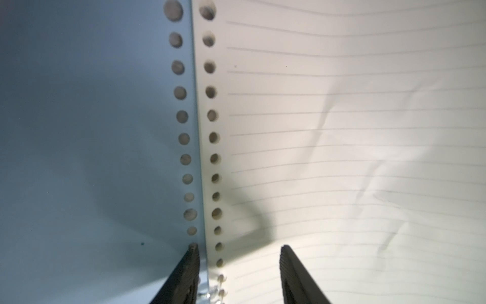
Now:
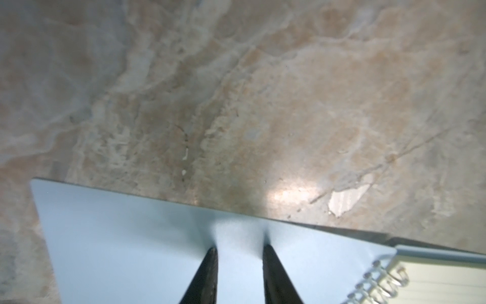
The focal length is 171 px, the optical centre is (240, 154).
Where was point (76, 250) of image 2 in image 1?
out of view
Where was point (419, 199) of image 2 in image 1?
out of view
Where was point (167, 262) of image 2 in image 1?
out of view
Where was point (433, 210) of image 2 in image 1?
out of view
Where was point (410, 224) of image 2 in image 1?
out of view
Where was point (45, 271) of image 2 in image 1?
out of view
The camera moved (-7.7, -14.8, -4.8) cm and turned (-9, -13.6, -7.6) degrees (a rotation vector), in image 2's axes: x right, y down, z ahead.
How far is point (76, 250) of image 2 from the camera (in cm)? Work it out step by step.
Same point in image 1: out of view, so can't triangulate
Depth by eye ~ 8.9 cm
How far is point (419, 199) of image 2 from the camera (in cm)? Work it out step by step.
Same point in image 1: out of view, so can't triangulate
Depth by eye ~ 8.5 cm
